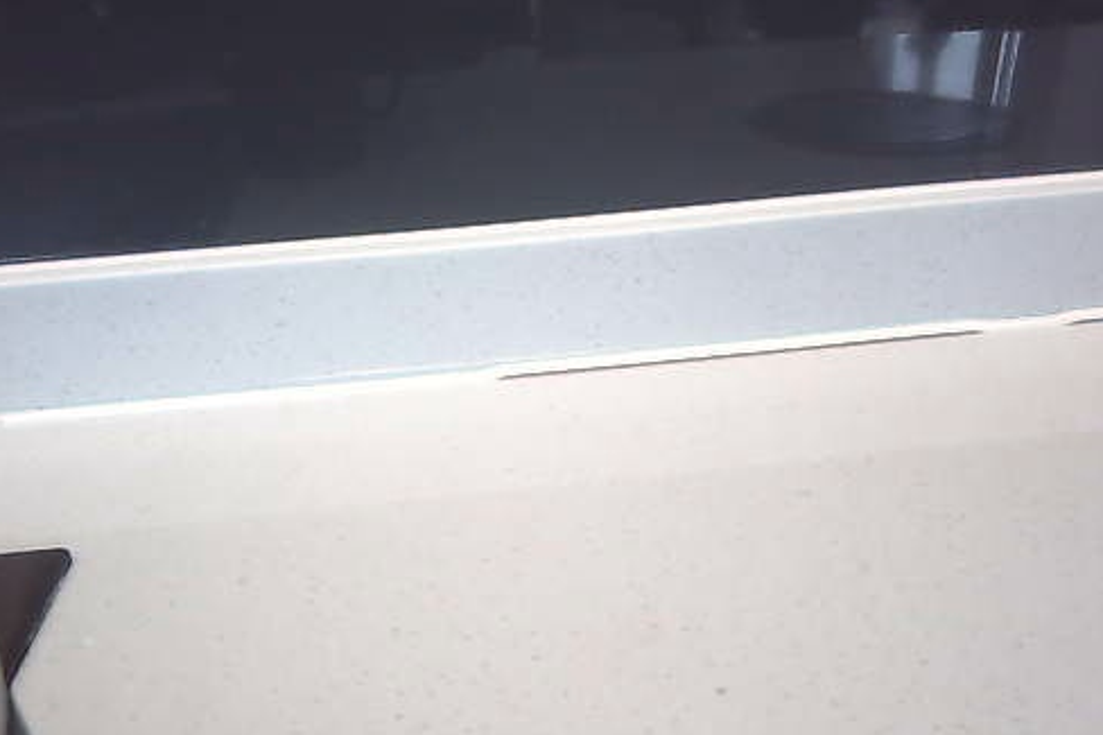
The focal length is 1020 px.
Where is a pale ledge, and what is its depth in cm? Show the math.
Position in the image: (496, 297)
Endpoints: (492, 228), (505, 365)
Size in pixels = √((505 - 492)² + (365 - 228)²) = 138 px
Real size ≈ 5.2 cm
Distance from the camera = focal length · real size / size in pixels = 1020 · 5.2 / 138 = 38.4 cm
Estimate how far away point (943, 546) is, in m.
0.286
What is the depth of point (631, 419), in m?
0.370
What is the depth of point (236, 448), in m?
0.366
